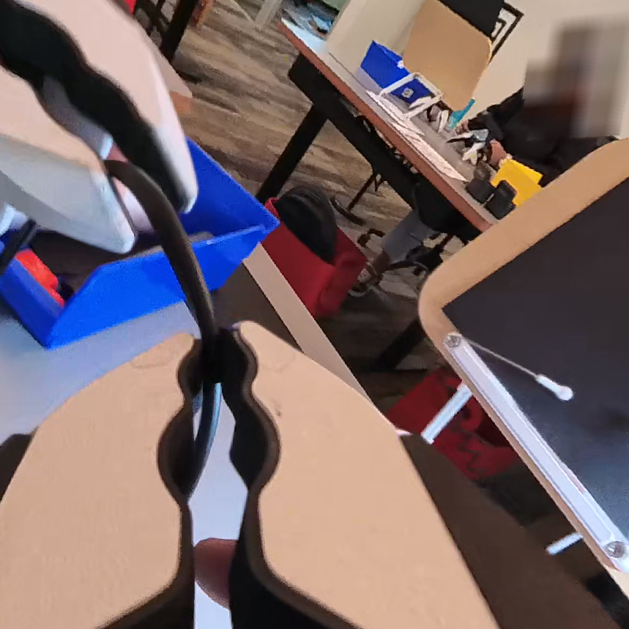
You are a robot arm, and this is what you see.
Question: What's the depth of point (305, 472) in this frame in centimetres? Tell me briefly.
Answer: 8.6 cm or so.

Question: Tell me how far into the scene point (169, 507) sits, measured from the camera. Report lengths in centimetres. Tell me briefly.
Answer: Roughly 7.7 cm.

Question: Camera-to-point (436, 511) range in centimetres? Tell me briefly.
Answer: Looks like 8.2 cm.

Question: Quick one: point (512, 248) or point (371, 545), which is farther out from the camera? Tell me briefly.
Answer: Point (512, 248) sits farther back.

